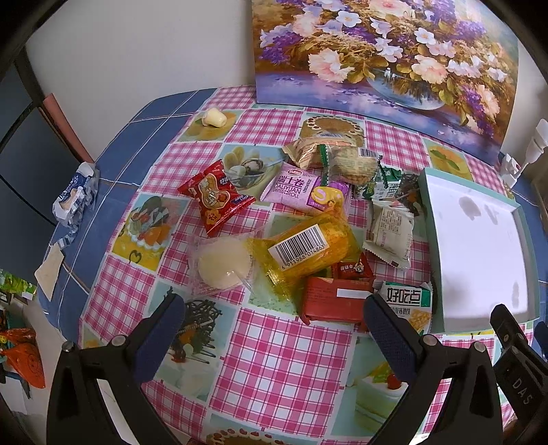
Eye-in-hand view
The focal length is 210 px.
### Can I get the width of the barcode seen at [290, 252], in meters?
Approximately 0.024 m

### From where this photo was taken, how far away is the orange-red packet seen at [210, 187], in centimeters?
Approximately 24.5 cm

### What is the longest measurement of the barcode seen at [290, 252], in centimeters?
Approximately 4.9 cm

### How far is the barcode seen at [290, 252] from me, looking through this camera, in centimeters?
Approximately 18.6 cm

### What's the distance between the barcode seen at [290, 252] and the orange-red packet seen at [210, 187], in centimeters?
Approximately 13.2 cm

